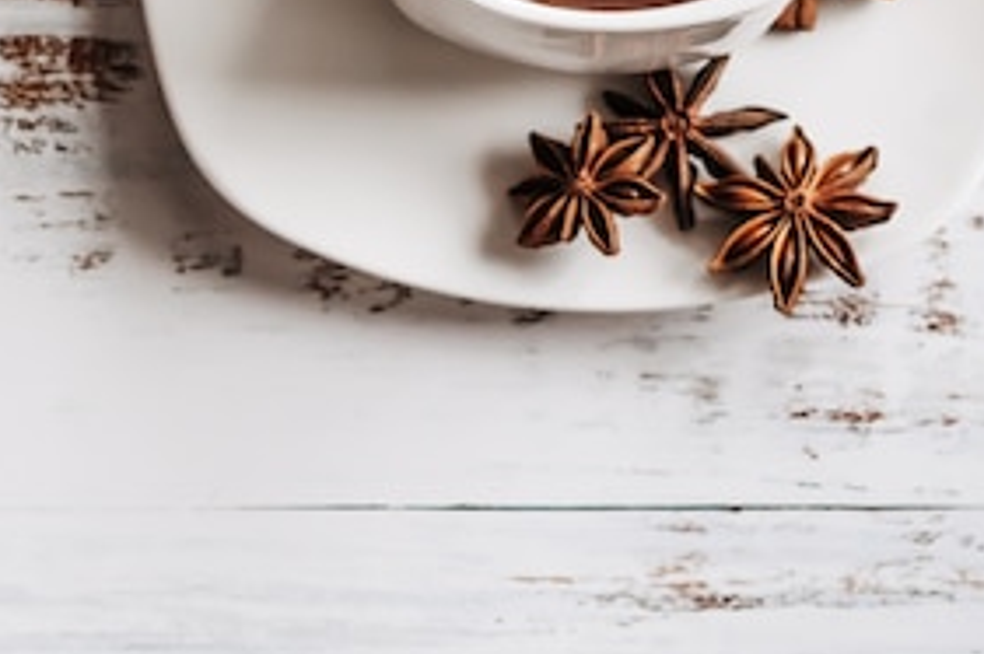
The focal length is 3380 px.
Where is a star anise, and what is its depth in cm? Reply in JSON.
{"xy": [796, 215], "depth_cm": 56.7}
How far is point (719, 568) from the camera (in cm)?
60.7
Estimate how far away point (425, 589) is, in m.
0.61
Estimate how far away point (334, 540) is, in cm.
60.8
